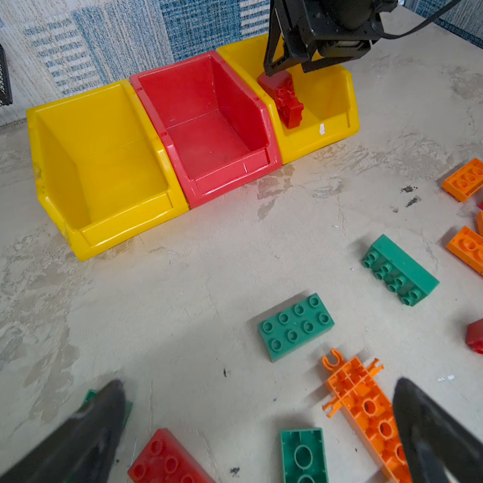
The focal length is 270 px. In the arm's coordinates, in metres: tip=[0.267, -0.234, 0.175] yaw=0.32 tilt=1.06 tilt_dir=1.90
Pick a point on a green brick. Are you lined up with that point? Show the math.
Green brick: pixel (409, 281)
Spot straight below the gripper: (260, 415)
Error right in the picture ≈ 0.141 m
Error up in the picture ≈ 0.095 m
Picture right, in the arm's axes = (cos(yaw), sin(yaw)) = (cos(0.32), sin(0.32)) = (0.949, 0.315)
Picture up, in the arm's axes = (-sin(yaw), cos(yaw)) = (-0.315, 0.949)
Move = error right × picture right + error up × picture up = 0.141 × (0.949, 0.315) + 0.095 × (-0.315, 0.949) = (0.104, 0.135) m
New position = tip + move = (0.267, -0.234) + (0.104, 0.135) = (0.371, -0.099) m
Distance to move = √(0.104² + 0.135²) = 0.170 m
Lined up (within 0.02 m)? 0.170 ≥ 0.02, so no
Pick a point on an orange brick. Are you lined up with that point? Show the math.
Orange brick: pixel (474, 250)
Spot straight below the gripper: (260, 415)
Error right in the picture ≈ 0.231 m
Error up in the picture ≈ 0.135 m
Picture right, in the arm's axes = (cos(yaw), sin(yaw)) = (cos(0.32), sin(0.32)) = (0.949, 0.315)
Picture up, in the arm's axes = (-sin(yaw), cos(yaw)) = (-0.315, 0.949)
Move = error right × picture right + error up × picture up = 0.231 × (0.949, 0.315) + 0.135 × (-0.315, 0.949) = (0.177, 0.201) m
New position = tip + move = (0.267, -0.234) + (0.177, 0.201) = (0.444, -0.033) m
Distance to move = √(0.177² + 0.201²) = 0.268 m
Lined up (within 0.02 m)? 0.268 ≥ 0.02, so no
